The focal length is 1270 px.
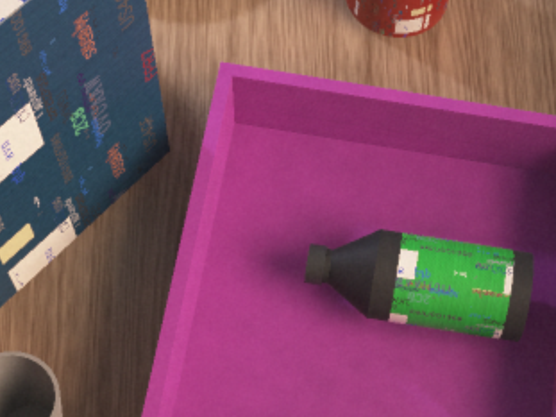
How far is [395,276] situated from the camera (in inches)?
36.04

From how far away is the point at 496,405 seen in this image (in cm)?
94.0

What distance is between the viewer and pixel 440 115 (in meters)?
0.976

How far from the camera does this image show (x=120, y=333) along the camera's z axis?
0.969 m

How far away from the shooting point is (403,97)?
97.3 cm
